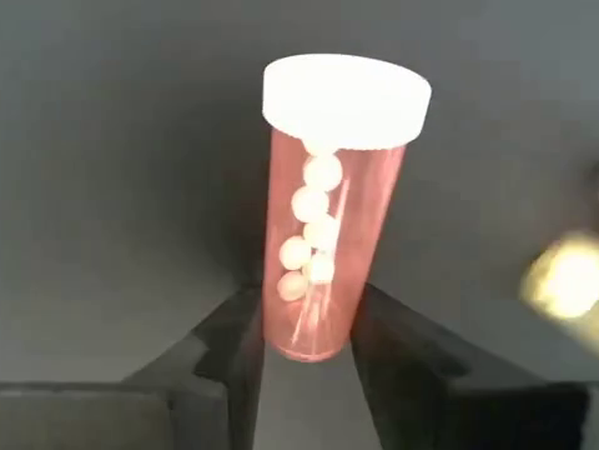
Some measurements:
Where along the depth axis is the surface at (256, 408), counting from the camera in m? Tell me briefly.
Looks like 0.090 m.
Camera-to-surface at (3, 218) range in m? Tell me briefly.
Estimated at 0.089 m.
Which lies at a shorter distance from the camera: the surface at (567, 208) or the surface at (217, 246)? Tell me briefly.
The surface at (217, 246) is closer to the camera.
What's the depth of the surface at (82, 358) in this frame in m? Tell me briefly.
The camera is 0.104 m from the surface at (82, 358).
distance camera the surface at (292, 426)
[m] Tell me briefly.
The camera is 0.147 m from the surface at (292, 426).
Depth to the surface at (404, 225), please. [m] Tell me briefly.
0.122 m or so.
